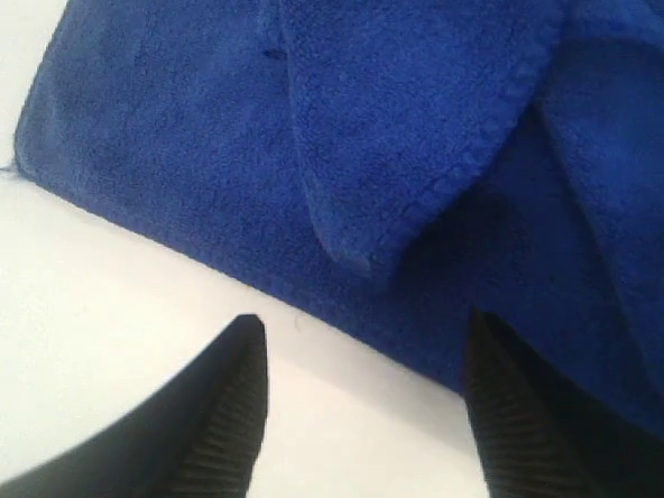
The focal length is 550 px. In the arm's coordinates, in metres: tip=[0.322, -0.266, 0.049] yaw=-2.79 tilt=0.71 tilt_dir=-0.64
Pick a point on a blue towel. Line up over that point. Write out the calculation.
Blue towel: at (402, 144)
Where the gripper would land: (408, 350)
Error right in the picture ~ 0.006 m
Error up in the picture ~ 0.050 m
Picture right, in the arm's axes = (cos(yaw), sin(yaw)) = (cos(-2.79), sin(-2.79)) = (-0.939, -0.344)
Picture up, in the arm's axes = (-sin(yaw), cos(yaw)) = (0.344, -0.939)
Move = error right * picture right + error up * picture up = 0.006 * (-0.939, -0.344) + 0.050 * (0.344, -0.939) = (0.012, -0.049) m
New position = tip + move = (0.322, -0.266) + (0.012, -0.049) = (0.334, -0.315) m
Distance to move = sqrt(0.012**2 + (-0.049)**2) = 0.050 m
Lined up already (within 0.02 m)? 0.050 >= 0.02, so no
